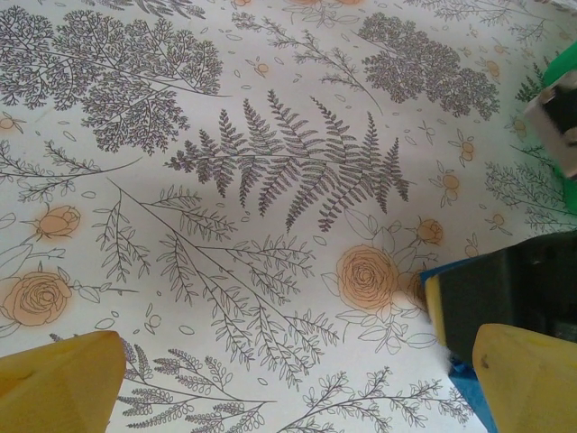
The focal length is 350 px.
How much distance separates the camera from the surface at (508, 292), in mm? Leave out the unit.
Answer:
135
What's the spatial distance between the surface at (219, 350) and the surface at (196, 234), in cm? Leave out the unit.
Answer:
6.4
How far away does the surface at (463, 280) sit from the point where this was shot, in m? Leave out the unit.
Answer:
0.153
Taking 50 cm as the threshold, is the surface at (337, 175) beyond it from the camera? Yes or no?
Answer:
No
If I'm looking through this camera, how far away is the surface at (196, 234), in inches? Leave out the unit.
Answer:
7.8
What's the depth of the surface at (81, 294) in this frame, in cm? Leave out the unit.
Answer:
17.6
